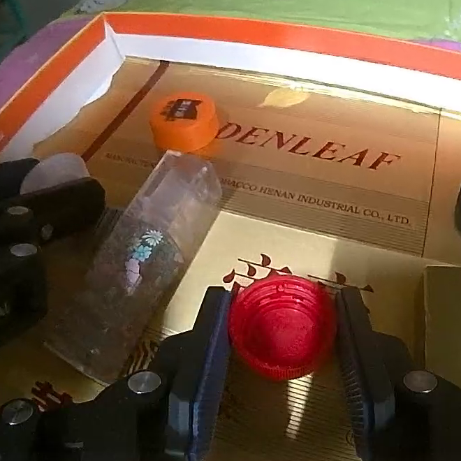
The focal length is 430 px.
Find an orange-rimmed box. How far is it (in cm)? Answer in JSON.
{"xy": [385, 45], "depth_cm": 18.1}
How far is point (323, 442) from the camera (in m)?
0.107
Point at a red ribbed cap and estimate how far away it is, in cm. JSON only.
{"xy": [282, 328], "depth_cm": 11.6}
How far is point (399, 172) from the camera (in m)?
0.169
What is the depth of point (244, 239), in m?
0.150
